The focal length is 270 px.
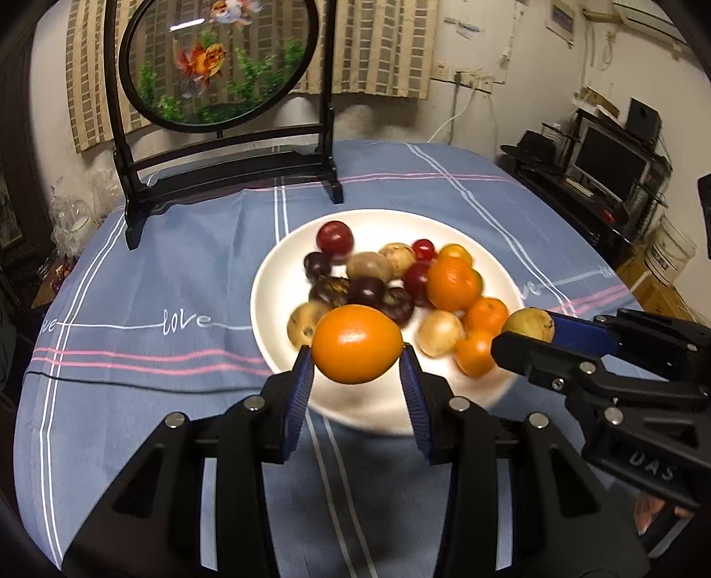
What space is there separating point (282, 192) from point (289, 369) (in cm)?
32.3

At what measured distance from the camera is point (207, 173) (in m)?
0.365

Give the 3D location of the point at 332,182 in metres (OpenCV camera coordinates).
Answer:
(-0.036, -0.154, 0.405)

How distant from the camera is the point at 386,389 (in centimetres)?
20.0

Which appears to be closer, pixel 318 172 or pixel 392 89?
pixel 318 172

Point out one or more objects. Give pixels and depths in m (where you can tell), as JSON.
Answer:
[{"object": "blue striped tablecloth", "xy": [156, 320], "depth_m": 0.225}, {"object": "white plate", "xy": [276, 285], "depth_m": 0.248}, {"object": "round goldfish panel", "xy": [218, 62]}, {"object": "orange fruit", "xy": [356, 343], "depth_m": 0.104}]

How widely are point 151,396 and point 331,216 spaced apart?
26.5 centimetres

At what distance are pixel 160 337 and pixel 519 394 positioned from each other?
1.115 ft

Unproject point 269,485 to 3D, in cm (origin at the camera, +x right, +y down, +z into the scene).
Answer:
(-5.9, 13.9, 14.2)

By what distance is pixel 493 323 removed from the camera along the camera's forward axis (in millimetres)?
210

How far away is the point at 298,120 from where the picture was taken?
89.6 cm

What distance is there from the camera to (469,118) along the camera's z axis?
100.9 centimetres

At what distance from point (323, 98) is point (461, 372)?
40.8cm

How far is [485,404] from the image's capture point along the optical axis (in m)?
0.163

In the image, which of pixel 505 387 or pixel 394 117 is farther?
pixel 394 117

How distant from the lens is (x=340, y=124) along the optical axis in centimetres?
95.0

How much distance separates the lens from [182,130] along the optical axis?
0.297 meters

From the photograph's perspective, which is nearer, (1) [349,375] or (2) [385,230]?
(1) [349,375]
